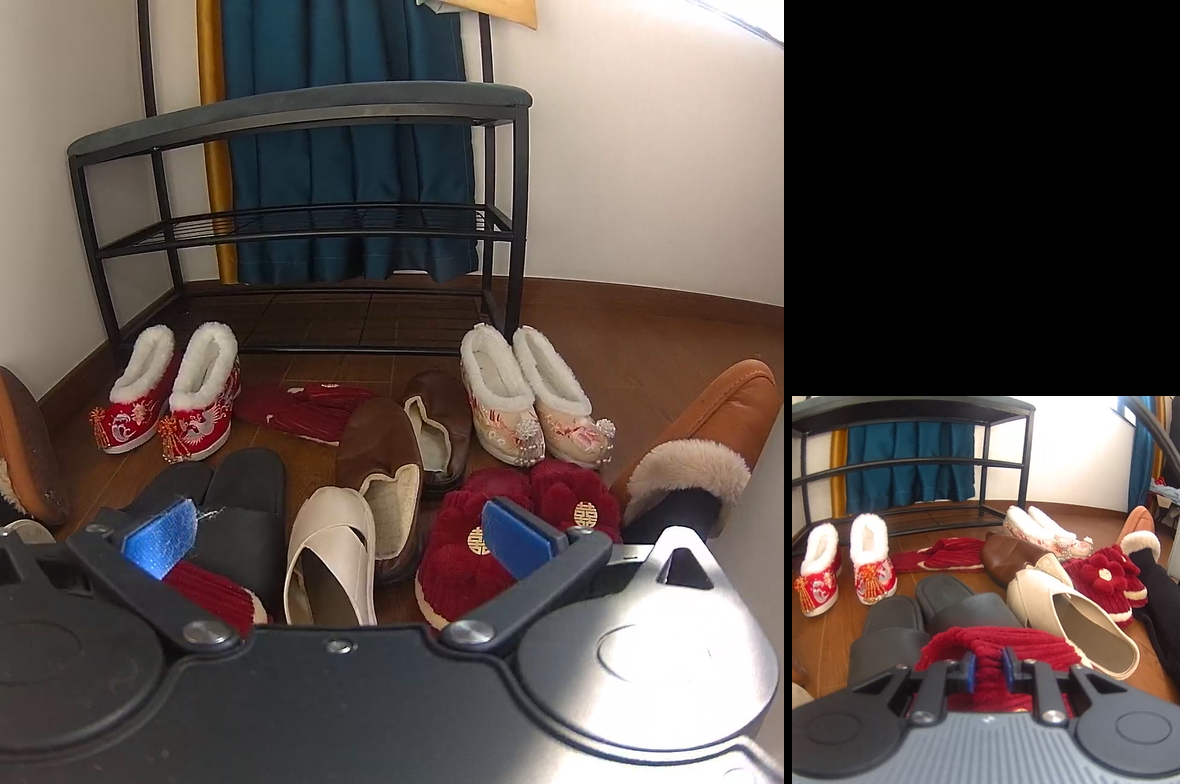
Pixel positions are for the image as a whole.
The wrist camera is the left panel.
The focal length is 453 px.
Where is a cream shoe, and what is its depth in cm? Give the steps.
Location: (333, 555)
Opposite edges: (286, 557), (374, 555)
Apparent size = √((374 − 286)² + (557 − 555)²) = 88 px
Real size ≈ 7.9 cm
Depth = focal length × real size ÷ apparent size = 453 × 7.9 ÷ 88 = 40.7 cm
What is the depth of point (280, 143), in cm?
88.2
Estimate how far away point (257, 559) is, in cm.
42.7
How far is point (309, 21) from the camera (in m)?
0.710
